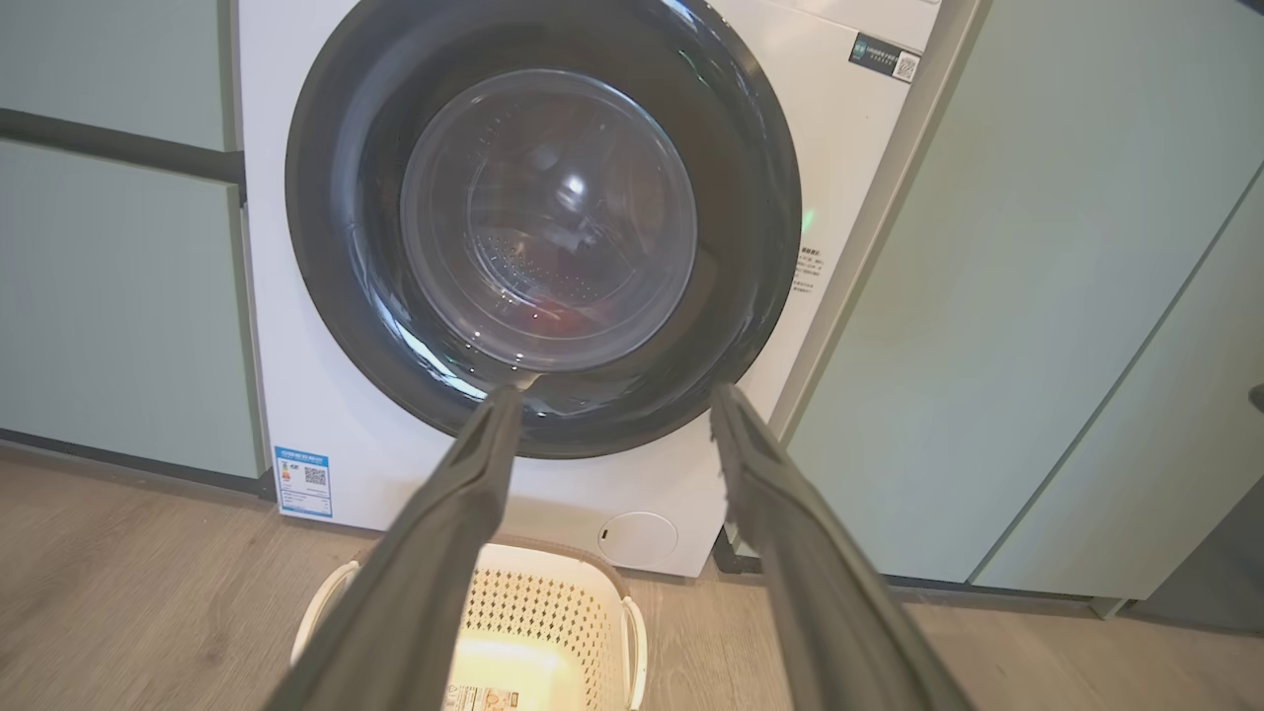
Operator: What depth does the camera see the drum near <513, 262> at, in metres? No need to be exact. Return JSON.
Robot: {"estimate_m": 0.54}
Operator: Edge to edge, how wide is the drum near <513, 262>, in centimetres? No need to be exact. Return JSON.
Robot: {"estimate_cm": 31}
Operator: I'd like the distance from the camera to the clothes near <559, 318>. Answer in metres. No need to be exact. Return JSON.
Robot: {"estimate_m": 0.56}
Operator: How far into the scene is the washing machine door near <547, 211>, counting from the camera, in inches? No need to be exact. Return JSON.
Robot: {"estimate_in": 20}
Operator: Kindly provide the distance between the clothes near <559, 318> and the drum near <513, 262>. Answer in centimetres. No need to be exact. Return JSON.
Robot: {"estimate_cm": 8}
